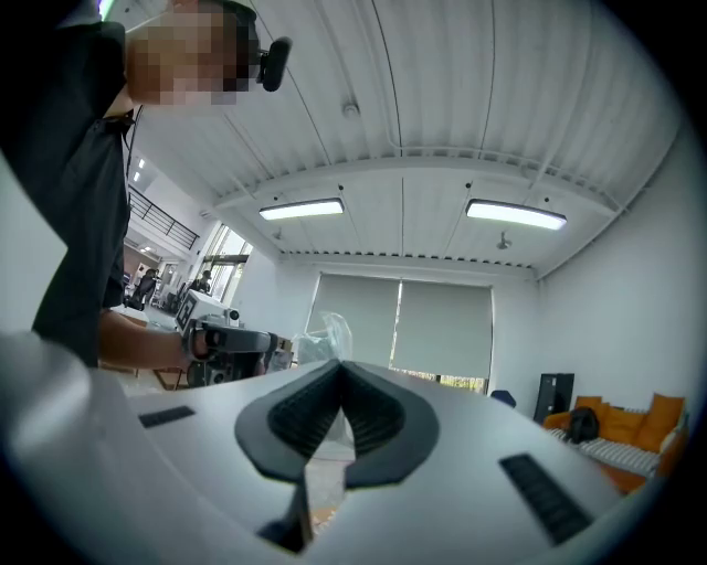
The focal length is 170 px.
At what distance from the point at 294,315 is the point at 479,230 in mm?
3758

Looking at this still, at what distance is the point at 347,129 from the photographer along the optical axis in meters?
1.214

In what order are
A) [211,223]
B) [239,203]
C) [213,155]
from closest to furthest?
[213,155] < [239,203] < [211,223]

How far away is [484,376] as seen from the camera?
215.2 centimetres

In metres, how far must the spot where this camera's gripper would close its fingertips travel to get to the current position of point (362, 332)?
3.161

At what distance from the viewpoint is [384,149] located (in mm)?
1335

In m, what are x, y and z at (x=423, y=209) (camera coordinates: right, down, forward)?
(1.024, -0.934, 1.931)

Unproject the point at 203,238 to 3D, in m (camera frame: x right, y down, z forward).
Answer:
(-5.707, -1.721, 5.456)

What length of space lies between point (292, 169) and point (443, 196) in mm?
1833

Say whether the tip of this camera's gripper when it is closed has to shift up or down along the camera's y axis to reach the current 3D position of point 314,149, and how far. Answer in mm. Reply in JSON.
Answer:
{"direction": "up", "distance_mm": 1434}

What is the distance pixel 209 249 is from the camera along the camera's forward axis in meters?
5.556

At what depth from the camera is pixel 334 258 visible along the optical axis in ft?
11.762

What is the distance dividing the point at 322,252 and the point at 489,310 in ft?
11.979

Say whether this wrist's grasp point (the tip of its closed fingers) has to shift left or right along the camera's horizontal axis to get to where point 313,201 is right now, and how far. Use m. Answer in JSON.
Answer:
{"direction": "left", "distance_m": 0.348}

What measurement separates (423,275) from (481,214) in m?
1.887

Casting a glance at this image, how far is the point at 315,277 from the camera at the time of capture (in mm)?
3743

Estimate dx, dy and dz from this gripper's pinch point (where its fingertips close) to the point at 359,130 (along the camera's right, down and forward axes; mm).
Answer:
(146, -1427, 1098)

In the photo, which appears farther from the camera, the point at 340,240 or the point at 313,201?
the point at 340,240

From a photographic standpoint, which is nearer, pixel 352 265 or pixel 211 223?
pixel 352 265

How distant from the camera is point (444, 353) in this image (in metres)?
2.539

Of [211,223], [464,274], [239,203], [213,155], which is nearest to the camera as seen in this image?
[213,155]

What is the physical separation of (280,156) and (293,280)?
2.750 m

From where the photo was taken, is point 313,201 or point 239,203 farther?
point 239,203

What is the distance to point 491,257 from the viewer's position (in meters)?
2.396

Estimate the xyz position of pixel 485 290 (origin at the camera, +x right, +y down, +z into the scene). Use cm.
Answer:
(274.8, 18.8, 266.4)

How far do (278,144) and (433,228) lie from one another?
2.280m

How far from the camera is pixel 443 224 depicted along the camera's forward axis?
81.67 inches
